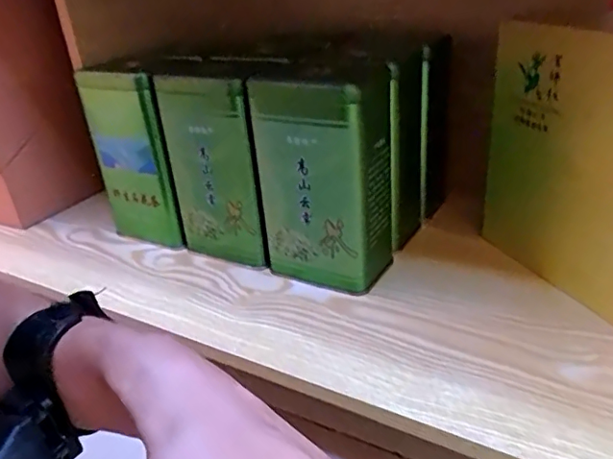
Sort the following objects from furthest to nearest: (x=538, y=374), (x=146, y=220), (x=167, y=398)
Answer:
(x=146, y=220) → (x=538, y=374) → (x=167, y=398)

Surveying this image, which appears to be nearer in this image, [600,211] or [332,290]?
[600,211]

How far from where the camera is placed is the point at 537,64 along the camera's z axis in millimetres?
432

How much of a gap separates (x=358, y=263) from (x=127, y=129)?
10.59 inches

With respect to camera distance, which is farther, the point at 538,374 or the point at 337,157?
the point at 337,157

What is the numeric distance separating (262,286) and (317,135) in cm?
15.9

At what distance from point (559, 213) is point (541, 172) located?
39 mm

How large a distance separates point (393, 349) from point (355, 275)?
8.0cm

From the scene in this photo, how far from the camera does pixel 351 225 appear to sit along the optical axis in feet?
1.48

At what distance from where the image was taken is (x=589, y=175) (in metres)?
0.41

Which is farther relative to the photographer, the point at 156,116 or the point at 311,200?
the point at 156,116

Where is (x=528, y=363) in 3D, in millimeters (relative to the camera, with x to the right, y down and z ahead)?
(162, 98, 395)

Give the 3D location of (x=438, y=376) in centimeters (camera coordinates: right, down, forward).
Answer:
(9.5, 10.6, 38.9)

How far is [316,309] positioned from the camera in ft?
1.55

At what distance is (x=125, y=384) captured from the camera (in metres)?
0.21

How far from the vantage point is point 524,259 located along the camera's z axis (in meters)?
0.51

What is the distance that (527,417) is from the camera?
0.35 meters

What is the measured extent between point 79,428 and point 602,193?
1.254ft

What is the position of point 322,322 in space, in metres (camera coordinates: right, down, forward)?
(0.013, 0.078, 0.453)

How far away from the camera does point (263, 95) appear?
17.46 inches

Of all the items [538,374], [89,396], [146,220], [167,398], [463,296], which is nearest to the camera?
[167,398]

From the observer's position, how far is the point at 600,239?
0.42 metres

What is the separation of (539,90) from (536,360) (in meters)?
0.21
